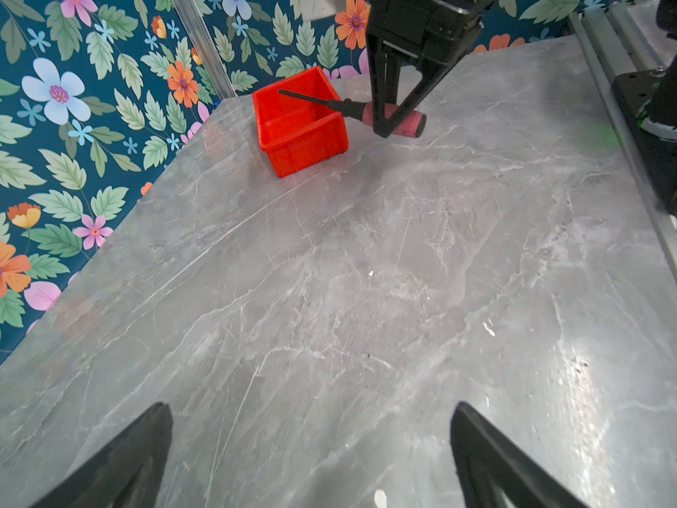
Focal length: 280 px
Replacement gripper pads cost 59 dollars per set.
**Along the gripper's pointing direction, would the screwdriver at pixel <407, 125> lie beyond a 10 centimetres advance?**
yes

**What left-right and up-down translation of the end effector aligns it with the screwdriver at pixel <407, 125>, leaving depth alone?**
8.1 centimetres right, 6.8 centimetres up

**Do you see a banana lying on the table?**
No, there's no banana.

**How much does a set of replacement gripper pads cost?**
59 dollars

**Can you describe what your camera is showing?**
A grey marbled tabletop with a red plastic bin near the far edge, a black robot gripper holding a screwdriver beside it, and colourful floral wallpaper behind.

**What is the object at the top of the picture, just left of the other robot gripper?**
It is a red plastic bin.

